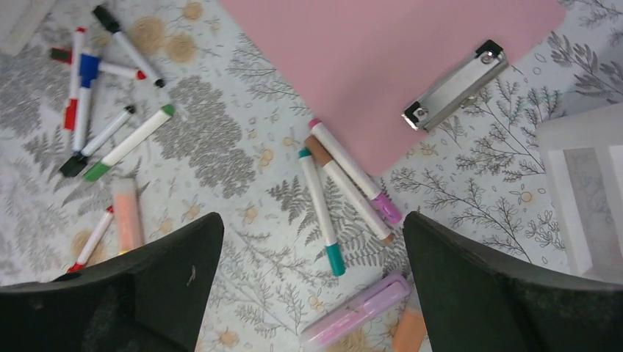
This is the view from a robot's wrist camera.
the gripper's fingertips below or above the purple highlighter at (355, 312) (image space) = Above
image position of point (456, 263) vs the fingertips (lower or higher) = Lower
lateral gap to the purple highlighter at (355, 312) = Right by 39 mm
